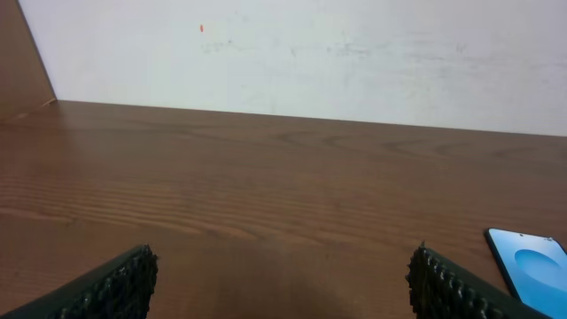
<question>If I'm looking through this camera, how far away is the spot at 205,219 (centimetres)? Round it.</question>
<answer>Around 35 cm.</answer>
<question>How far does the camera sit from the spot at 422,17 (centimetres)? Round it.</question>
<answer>Maybe 51 cm.</answer>
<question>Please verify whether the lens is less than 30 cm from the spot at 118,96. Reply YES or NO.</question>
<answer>NO</answer>
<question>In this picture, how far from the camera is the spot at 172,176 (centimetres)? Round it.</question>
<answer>Close to 41 cm.</answer>
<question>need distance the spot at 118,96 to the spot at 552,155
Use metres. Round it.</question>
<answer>About 0.87 m, straight-line.</answer>
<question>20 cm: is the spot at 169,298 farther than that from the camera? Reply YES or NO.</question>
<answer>YES</answer>
